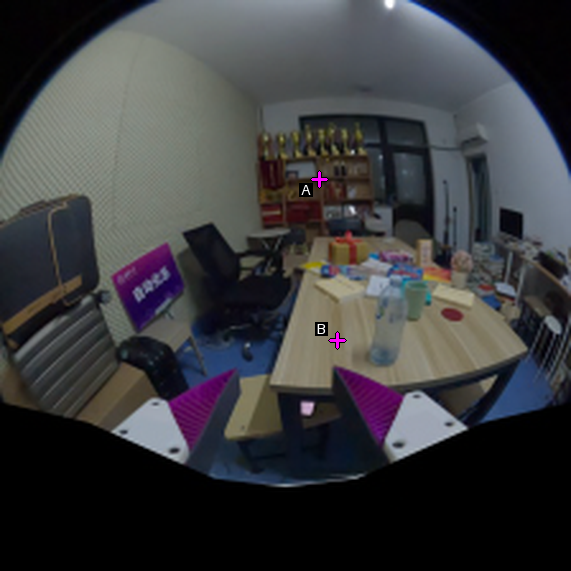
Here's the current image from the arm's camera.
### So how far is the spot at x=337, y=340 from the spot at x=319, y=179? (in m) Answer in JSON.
{"answer_m": 3.20}

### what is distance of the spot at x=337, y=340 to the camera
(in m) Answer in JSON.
{"answer_m": 0.60}

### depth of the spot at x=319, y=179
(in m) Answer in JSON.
{"answer_m": 3.22}

